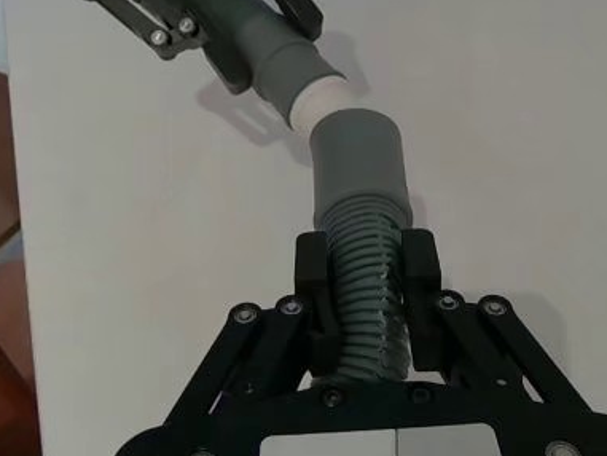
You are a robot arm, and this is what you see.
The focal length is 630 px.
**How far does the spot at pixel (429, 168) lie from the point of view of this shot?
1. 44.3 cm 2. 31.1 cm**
2

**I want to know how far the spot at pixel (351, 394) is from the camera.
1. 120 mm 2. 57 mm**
1

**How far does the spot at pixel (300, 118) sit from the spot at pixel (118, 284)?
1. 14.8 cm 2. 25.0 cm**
1

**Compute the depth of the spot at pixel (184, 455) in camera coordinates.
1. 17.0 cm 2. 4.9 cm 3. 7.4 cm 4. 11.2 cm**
4

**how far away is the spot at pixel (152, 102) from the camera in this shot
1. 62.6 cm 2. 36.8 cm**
2

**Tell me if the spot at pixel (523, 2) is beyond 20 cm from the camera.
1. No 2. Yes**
2

